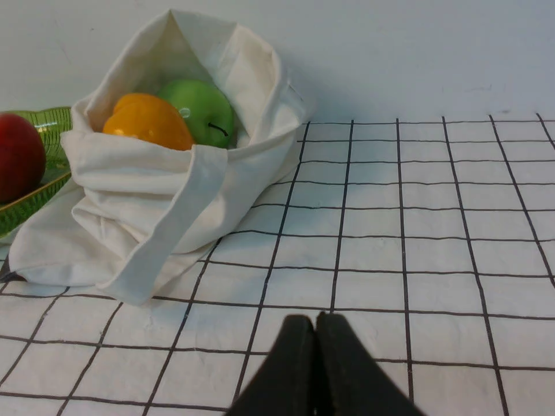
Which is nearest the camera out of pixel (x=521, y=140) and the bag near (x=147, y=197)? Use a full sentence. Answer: Of pixel (x=521, y=140) and the bag near (x=147, y=197), the camera is closer to the bag near (x=147, y=197).
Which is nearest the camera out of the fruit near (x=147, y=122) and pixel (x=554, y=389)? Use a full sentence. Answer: Of the fruit near (x=147, y=122) and pixel (x=554, y=389), the camera is closer to pixel (x=554, y=389).
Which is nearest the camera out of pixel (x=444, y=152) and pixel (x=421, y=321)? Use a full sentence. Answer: Of pixel (x=444, y=152) and pixel (x=421, y=321), the camera is closer to pixel (x=421, y=321).
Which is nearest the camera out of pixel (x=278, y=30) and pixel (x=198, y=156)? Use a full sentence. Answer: Of pixel (x=278, y=30) and pixel (x=198, y=156), the camera is closer to pixel (x=198, y=156).
